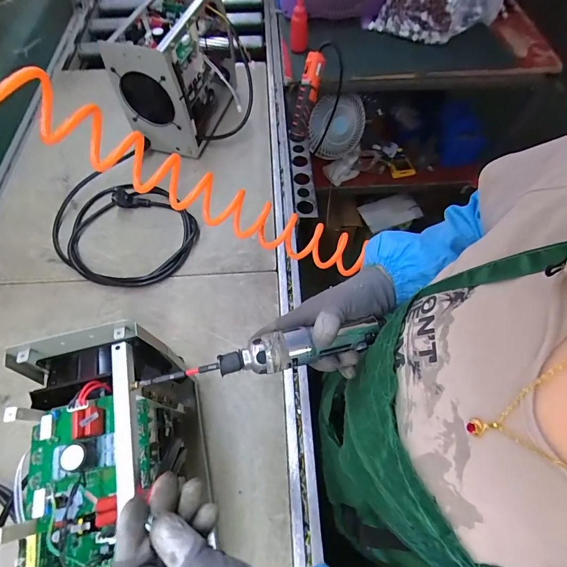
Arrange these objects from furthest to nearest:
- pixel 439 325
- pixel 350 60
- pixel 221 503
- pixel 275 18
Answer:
pixel 275 18
pixel 350 60
pixel 221 503
pixel 439 325

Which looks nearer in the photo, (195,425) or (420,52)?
(195,425)

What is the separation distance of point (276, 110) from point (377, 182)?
1.761 feet

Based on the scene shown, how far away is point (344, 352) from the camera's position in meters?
0.368

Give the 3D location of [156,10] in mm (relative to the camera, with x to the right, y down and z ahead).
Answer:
(-272, -586, 719)

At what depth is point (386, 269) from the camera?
0.391 meters

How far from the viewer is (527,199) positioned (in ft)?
0.787

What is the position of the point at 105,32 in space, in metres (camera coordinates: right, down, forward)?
(-0.638, -0.903, 1.203)

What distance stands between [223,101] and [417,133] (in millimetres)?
825

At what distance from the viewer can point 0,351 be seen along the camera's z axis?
1.919ft

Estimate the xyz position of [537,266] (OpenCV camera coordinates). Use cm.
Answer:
(16.0, -1.1, 21.1)

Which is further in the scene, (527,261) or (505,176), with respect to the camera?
(505,176)

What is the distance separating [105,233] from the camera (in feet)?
2.297

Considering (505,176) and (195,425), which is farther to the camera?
(195,425)

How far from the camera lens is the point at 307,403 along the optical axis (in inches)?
21.33

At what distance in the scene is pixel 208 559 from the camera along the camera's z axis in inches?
8.63

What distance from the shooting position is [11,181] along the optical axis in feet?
2.474

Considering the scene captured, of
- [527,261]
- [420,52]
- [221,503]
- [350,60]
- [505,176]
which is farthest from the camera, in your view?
[420,52]

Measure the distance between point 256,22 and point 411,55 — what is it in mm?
595

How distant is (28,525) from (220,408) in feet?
0.868

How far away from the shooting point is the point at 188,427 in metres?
0.500

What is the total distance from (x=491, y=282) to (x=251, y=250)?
1.612 feet

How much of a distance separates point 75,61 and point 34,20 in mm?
195
